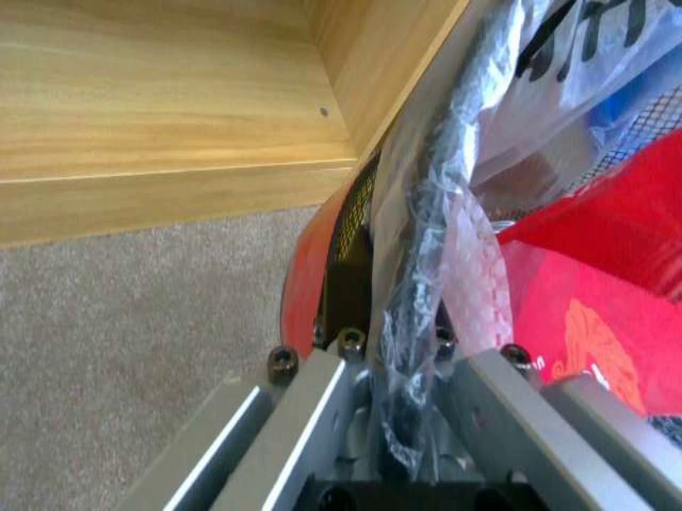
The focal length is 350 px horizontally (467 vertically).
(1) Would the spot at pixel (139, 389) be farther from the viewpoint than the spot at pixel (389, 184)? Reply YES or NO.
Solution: YES
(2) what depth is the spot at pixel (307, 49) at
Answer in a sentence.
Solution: It's about 557 mm away.
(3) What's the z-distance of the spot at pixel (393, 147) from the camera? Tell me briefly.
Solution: About 106 mm.
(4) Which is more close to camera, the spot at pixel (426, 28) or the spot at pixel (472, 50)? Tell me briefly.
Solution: The spot at pixel (472, 50), by the look of it.
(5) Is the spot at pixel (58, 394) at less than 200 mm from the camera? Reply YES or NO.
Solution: NO
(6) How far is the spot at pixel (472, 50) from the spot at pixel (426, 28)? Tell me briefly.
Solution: About 353 mm apart.
